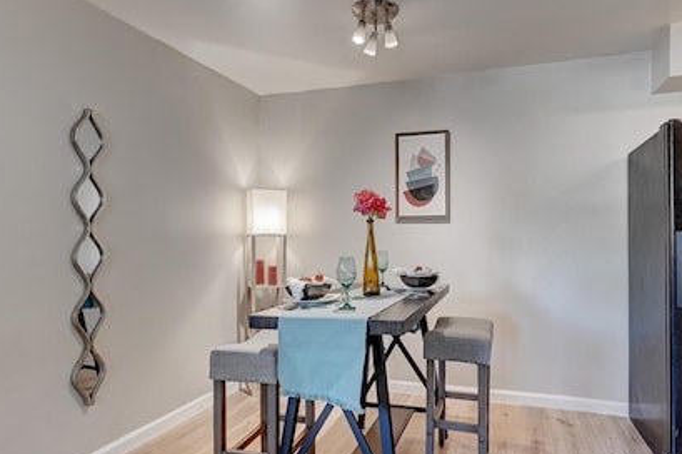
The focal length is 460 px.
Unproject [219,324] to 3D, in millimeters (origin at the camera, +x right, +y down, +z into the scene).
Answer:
(-875, 715, 3464)

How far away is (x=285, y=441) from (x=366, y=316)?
0.57 m

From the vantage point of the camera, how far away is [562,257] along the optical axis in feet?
10.0

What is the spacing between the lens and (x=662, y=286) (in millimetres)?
2221

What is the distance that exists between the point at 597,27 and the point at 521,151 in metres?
0.90

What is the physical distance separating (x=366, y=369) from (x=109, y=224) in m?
1.67

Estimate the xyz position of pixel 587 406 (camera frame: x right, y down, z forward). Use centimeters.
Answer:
(167, 121, 298)

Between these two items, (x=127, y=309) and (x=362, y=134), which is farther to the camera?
(x=362, y=134)

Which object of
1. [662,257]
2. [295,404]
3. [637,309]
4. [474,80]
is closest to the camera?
[295,404]

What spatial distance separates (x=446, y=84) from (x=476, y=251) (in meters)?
1.25

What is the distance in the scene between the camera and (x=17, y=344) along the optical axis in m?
2.12

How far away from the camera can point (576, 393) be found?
9.89ft

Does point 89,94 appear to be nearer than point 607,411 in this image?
Yes

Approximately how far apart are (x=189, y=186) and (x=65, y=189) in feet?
2.96

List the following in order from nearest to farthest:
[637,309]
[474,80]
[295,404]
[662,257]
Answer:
[295,404] → [662,257] → [637,309] → [474,80]

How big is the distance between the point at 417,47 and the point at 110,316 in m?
2.35

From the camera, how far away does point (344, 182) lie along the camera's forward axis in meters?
3.66

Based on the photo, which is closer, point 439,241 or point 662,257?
point 662,257

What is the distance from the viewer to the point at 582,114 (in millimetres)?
3007

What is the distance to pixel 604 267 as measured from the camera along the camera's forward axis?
9.67ft

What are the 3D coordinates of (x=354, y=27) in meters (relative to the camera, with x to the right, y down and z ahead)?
(0.09, -1.12, 2.61)

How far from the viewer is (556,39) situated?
8.88 feet

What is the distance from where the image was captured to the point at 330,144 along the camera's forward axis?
3710 mm
